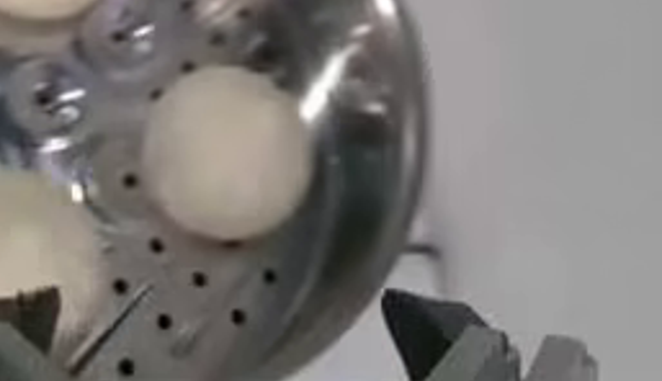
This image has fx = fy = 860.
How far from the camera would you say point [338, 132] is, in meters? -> approx. 0.390 m
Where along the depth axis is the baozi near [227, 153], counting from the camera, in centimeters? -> approx. 35.1 cm
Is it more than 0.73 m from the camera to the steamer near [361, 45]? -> no
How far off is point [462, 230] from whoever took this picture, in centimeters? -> approx. 60.3 cm
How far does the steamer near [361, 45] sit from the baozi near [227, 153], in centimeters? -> approx. 8.0 cm
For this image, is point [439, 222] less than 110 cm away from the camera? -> yes
